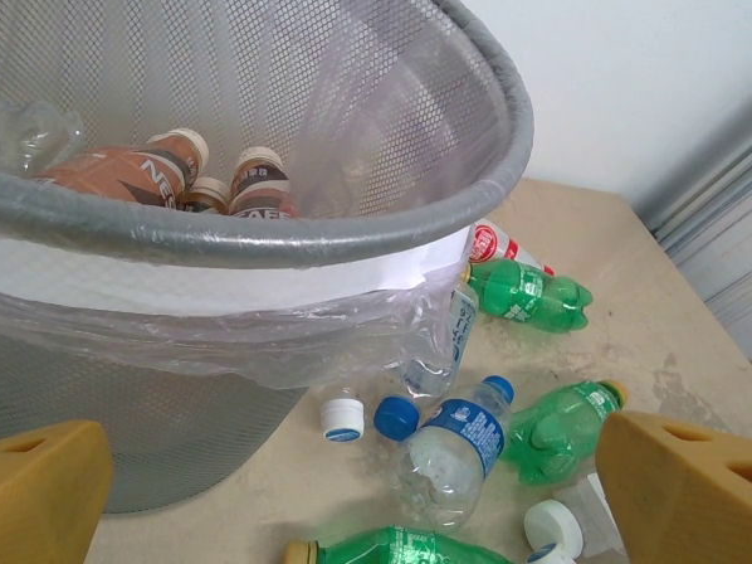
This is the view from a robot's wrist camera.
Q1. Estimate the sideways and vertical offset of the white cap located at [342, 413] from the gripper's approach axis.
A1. To line the gripper up with the white cap located at [342, 413] in its own frame, it should move 4mm to the left and 175mm down.

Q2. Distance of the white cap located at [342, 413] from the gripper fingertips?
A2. Right now, the white cap located at [342, 413] is 259mm from the gripper tips.

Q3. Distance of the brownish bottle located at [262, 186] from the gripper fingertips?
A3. Right now, the brownish bottle located at [262, 186] is 217mm from the gripper tips.

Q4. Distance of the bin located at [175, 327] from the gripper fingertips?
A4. Right now, the bin located at [175, 327] is 49mm from the gripper tips.

